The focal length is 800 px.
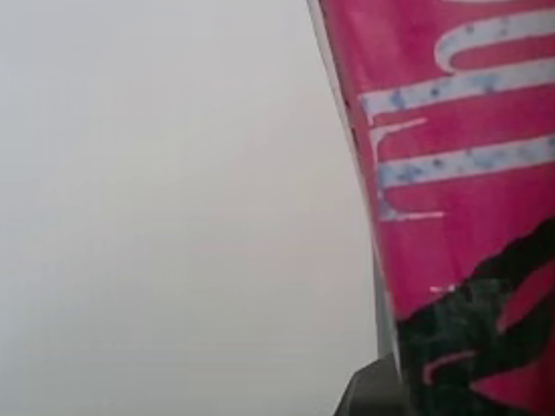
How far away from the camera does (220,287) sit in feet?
2.136

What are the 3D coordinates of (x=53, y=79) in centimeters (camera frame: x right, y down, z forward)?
(-15.3, -8.7, 59.9)

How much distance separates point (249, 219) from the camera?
0.635 meters

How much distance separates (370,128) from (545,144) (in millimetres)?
14

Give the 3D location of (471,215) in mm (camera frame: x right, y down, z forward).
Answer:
(15, 0, 59)

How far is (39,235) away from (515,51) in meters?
0.594

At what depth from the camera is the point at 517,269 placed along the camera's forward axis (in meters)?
0.058

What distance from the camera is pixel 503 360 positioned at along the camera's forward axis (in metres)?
0.058

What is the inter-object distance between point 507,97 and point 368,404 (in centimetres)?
3.1

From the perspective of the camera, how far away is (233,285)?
2.142 ft

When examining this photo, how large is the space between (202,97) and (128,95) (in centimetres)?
5.2

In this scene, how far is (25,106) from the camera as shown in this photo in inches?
23.69

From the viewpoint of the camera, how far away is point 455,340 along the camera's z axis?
0.193 ft

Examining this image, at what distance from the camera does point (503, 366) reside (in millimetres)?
58

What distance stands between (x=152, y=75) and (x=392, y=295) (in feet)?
1.837

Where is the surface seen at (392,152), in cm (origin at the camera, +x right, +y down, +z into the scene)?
(0.9, -0.4, 6.2)

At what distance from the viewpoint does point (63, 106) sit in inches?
23.81
